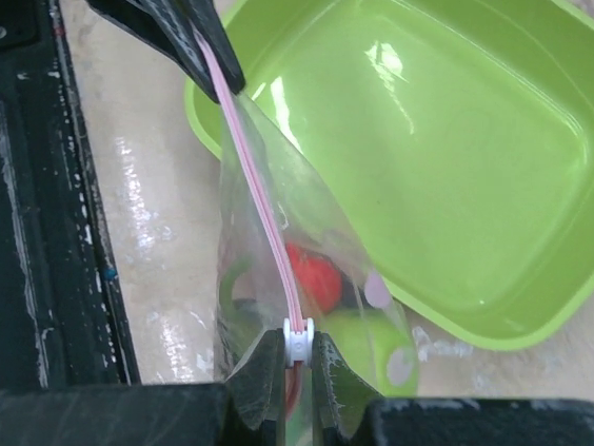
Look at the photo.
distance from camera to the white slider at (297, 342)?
About 5.1 in
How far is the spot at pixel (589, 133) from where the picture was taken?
About 16.6 in
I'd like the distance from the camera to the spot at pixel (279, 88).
About 17.6 in
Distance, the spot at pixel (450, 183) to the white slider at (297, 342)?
About 13.3 in
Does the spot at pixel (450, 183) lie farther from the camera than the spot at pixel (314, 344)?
Yes
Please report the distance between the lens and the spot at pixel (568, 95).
About 16.6 in
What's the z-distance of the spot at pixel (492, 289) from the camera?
About 16.0 in
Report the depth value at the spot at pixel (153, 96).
About 17.9 in
